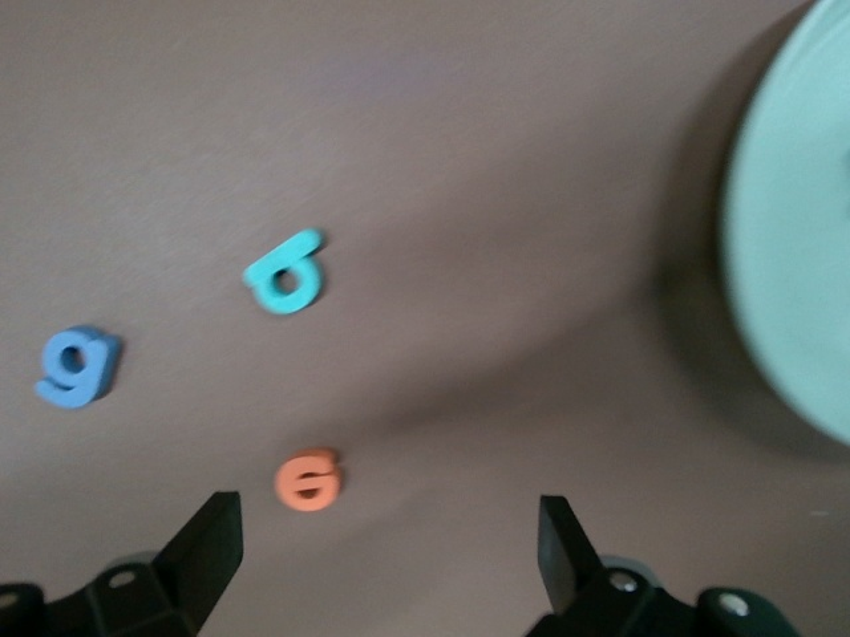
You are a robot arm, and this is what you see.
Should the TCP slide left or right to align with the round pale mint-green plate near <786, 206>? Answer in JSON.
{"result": "right"}

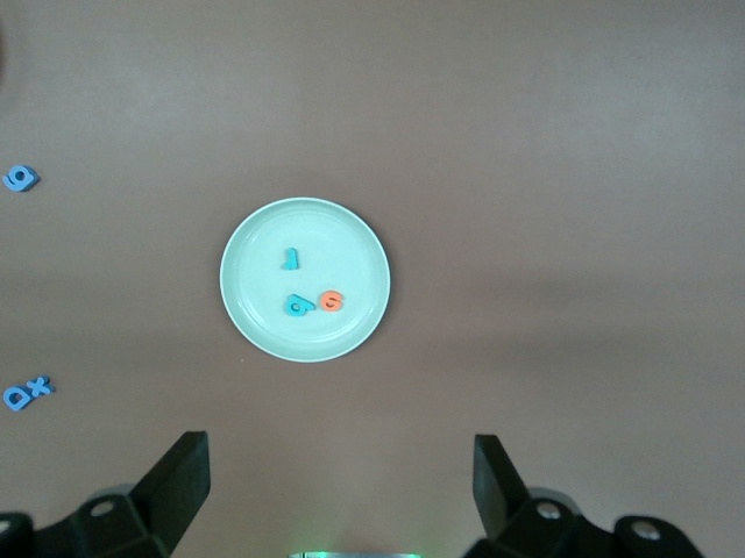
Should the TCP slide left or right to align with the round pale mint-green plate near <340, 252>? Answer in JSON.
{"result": "left"}

